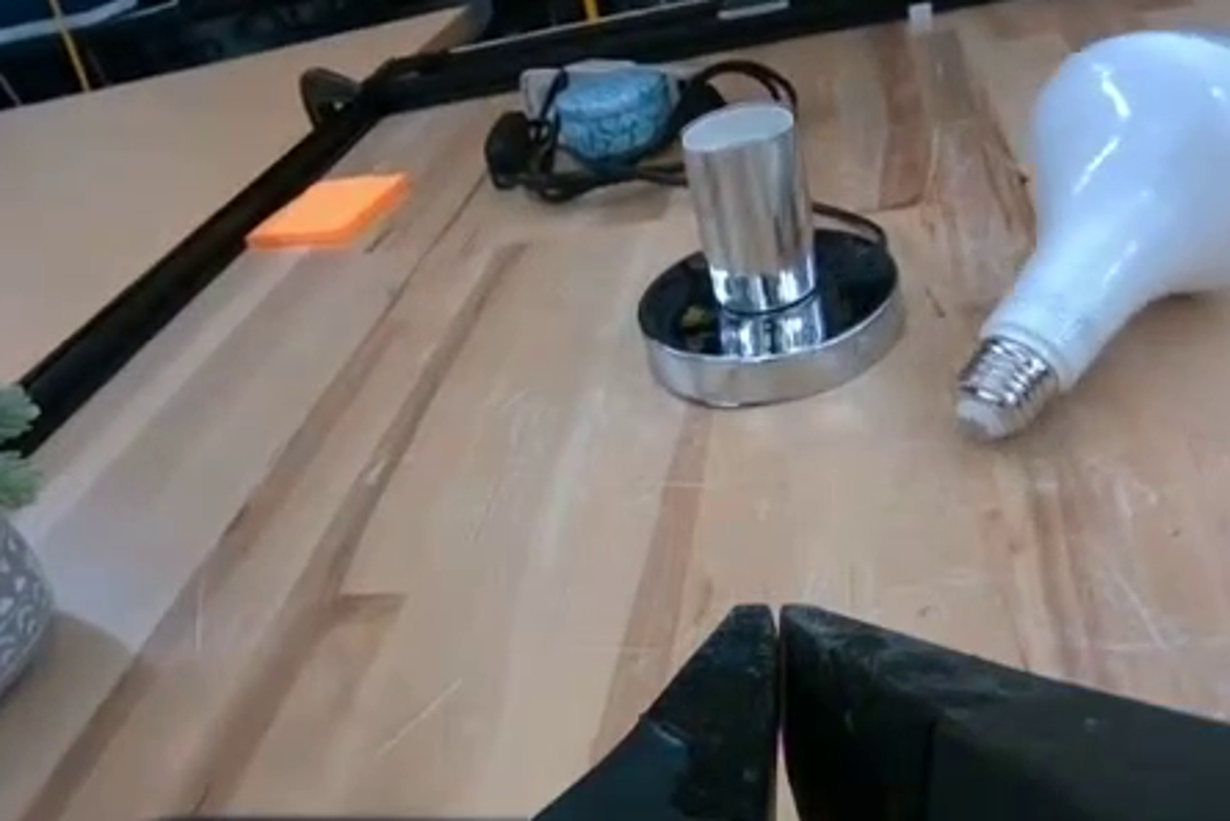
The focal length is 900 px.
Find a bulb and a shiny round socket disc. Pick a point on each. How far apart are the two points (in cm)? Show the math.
Bulb: pixel (1187, 156), depth: about 25.0 cm
Shiny round socket disc: pixel (731, 360), depth: about 30.6 cm
Offset in the image plane: about 13.4 cm
Depth offset = 30.6 - 25.0 = 5.6 cm
Straight-line distance = sqrt(offset in the image plane^2 + depth offset^2) = sqrt(13.4^2 + 5.6^2) = 14.5 cm
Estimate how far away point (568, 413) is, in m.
0.33
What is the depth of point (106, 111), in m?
0.97
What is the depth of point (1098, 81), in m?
0.27
